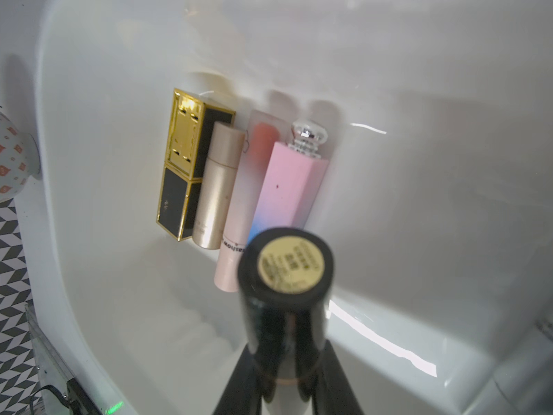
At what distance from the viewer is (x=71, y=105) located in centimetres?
10.6

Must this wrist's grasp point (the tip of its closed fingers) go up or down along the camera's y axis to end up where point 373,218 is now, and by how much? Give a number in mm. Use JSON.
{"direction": "up", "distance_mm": 50}

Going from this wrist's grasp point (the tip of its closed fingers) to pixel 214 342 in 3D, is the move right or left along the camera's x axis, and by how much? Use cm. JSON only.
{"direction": "left", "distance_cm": 4.0}

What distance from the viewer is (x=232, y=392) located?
0.062 metres

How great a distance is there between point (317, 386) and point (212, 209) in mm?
89

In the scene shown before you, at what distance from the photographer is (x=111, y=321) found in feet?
0.448

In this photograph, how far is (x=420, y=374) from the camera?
0.104 m

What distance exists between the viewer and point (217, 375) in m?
0.134

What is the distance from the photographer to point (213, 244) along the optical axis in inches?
5.27

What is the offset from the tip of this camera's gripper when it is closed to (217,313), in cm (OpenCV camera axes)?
(-4.1, 1.6, 6.8)

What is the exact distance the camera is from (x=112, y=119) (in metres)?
0.120

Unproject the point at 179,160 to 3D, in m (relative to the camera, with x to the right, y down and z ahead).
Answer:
(-0.053, -0.024, 0.128)

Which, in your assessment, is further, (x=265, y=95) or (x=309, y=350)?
(x=265, y=95)

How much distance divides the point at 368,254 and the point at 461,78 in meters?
0.068

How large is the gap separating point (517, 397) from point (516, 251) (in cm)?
5.4

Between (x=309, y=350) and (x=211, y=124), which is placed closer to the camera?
(x=309, y=350)

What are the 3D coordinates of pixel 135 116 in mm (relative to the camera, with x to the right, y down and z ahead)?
(-78, -47, 128)

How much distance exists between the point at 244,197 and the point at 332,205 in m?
0.044

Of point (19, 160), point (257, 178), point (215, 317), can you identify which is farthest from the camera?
point (19, 160)

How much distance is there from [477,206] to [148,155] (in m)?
0.164

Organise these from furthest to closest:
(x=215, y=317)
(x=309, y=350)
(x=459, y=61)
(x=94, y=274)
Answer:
(x=215, y=317)
(x=94, y=274)
(x=459, y=61)
(x=309, y=350)

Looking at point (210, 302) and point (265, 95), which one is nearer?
point (265, 95)

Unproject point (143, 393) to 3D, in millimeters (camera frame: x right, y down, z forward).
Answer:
(-69, 91, 116)

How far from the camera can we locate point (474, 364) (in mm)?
93

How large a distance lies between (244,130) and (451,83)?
8.4 cm

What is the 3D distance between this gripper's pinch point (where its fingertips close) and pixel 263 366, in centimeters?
4.4

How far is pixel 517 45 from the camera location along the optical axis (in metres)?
0.072
